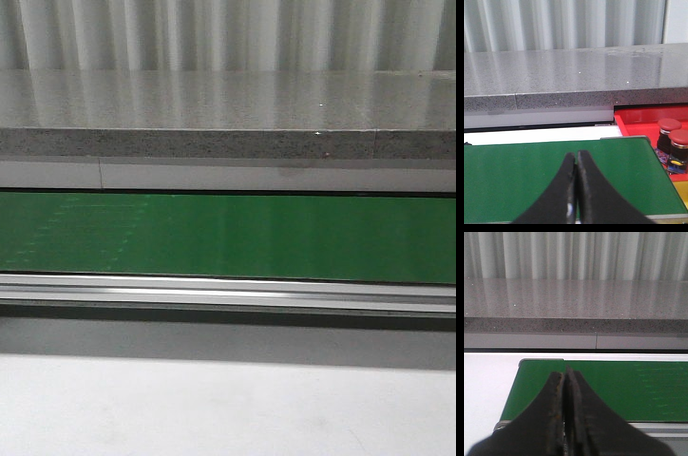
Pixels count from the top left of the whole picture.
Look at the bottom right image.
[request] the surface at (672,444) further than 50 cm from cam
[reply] No.
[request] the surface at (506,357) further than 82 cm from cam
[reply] No.
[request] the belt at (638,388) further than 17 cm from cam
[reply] Yes.
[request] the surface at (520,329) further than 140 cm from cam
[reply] No.
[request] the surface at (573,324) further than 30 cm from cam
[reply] Yes.
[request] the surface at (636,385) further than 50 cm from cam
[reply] No.
